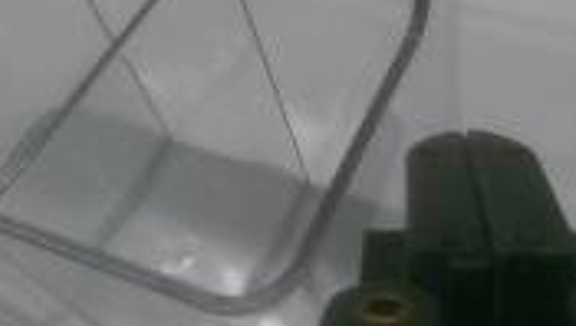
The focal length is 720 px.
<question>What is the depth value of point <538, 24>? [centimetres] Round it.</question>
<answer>Around 20 centimetres.</answer>
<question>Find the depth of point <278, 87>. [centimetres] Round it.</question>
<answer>19 centimetres from the camera.</answer>
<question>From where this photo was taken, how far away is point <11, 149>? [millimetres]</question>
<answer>Point <11, 149> sits about 207 millimetres away.</answer>
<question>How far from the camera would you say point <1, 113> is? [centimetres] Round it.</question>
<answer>Maybe 21 centimetres.</answer>
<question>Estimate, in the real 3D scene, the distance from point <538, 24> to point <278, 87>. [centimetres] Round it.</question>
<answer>Just about 8 centimetres.</answer>
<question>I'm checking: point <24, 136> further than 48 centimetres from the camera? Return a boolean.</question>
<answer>False</answer>
